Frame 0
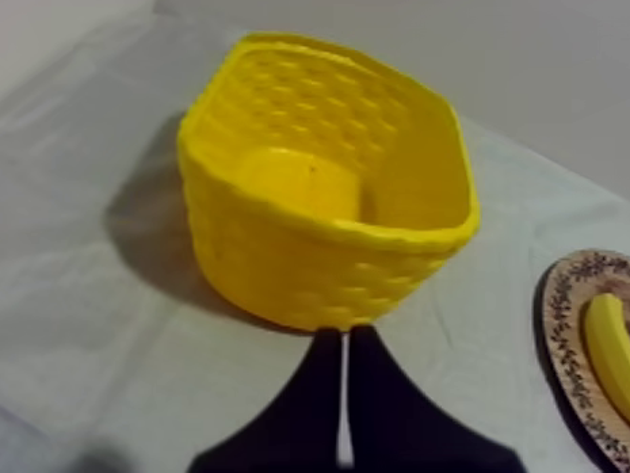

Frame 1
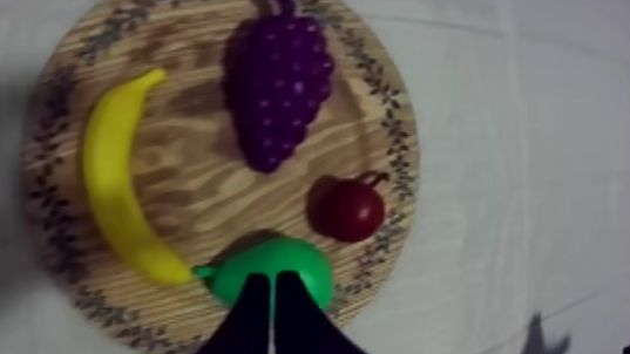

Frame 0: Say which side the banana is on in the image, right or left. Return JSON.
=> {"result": "right"}
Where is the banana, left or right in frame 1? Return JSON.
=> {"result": "left"}
